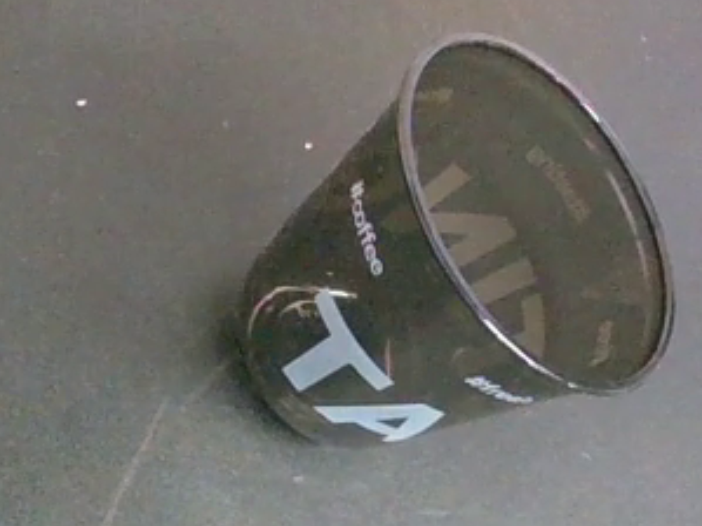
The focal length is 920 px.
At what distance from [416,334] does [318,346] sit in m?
0.032

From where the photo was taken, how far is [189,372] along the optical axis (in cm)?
24.3

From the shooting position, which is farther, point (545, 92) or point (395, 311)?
point (545, 92)

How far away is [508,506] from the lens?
29.6 cm

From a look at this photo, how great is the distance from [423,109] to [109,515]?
0.125 metres

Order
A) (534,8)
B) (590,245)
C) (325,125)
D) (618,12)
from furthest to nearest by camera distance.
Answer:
(618,12)
(534,8)
(325,125)
(590,245)

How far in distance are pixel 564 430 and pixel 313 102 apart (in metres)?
0.146

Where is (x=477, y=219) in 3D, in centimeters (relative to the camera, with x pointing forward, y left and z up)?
(26.5, -3.6, 1.2)

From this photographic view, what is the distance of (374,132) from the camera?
205 mm

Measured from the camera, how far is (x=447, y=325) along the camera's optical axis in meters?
0.187

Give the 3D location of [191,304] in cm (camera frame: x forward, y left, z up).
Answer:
(25.4, 4.4, -1.2)

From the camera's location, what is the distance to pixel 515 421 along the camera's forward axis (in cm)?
31.6

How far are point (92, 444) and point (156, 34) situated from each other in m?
0.133

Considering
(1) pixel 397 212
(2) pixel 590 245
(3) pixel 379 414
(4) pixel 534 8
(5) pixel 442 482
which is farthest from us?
(4) pixel 534 8

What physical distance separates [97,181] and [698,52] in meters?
0.418

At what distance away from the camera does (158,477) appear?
224 mm

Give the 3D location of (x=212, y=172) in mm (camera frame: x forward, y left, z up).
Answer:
(280, 41, 26)

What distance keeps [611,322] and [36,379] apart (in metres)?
0.142

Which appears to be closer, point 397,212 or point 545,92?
point 397,212

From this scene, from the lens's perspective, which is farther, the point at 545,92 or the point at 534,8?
the point at 534,8

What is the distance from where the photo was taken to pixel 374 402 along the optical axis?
217 millimetres

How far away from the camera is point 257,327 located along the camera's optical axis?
240 mm

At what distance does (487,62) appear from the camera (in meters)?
0.229
